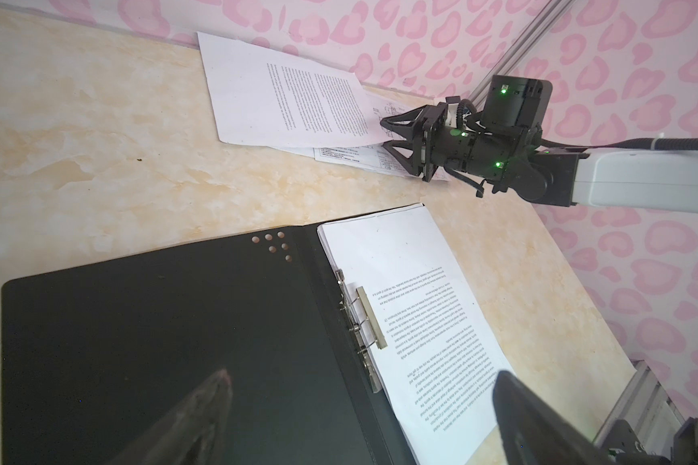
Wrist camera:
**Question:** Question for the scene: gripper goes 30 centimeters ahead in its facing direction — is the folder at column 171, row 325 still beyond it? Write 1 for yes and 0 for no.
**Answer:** 0

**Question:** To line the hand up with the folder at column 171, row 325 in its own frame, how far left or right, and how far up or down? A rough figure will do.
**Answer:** The alignment correction needed for the folder at column 171, row 325 in the gripper's frame is 7 inches left and 4 inches down.

